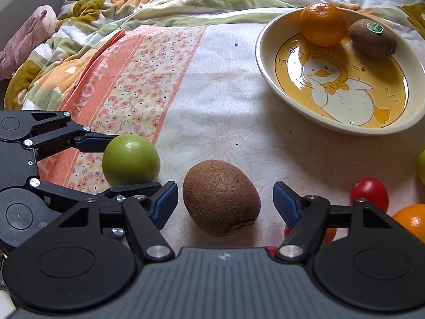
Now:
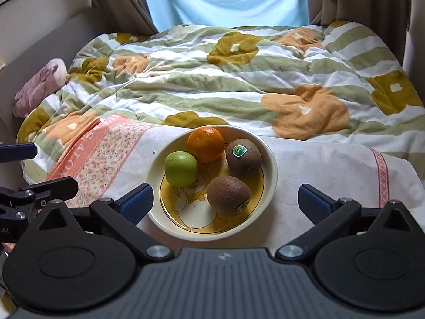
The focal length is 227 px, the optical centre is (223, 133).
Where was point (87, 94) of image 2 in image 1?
[84, 35]
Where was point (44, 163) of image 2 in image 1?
hidden
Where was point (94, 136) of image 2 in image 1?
[123, 48]
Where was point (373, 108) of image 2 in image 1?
[414, 31]
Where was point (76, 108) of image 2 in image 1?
[73, 51]
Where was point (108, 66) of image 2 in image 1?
[106, 3]
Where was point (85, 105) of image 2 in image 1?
[82, 46]
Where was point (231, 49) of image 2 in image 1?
out of view
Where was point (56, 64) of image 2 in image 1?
[44, 10]
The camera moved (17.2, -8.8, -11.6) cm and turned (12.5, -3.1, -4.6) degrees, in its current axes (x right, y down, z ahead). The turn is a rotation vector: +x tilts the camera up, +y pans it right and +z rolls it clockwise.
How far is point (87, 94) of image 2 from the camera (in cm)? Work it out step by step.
In image 1: (84, 35)
Lens distortion: too large to triangulate
Depth by eye ≈ 101.5 cm
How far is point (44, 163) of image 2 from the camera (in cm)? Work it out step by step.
In image 1: hidden, so can't triangulate
Depth by eye ≈ 73.6 cm
